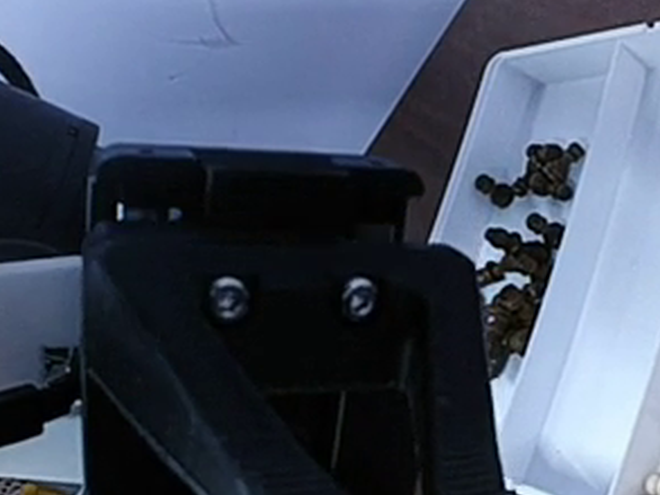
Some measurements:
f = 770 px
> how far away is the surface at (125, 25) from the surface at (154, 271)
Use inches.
The distance is about 23 inches.
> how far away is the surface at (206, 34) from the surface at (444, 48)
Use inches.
The distance is about 8 inches.
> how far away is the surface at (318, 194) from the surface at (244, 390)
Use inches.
The distance is about 2 inches.
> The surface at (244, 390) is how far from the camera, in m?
It's roughly 0.10 meters from the lens.
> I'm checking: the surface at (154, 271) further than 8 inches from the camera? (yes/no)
no
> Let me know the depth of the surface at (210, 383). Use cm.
I'd say 10 centimeters.
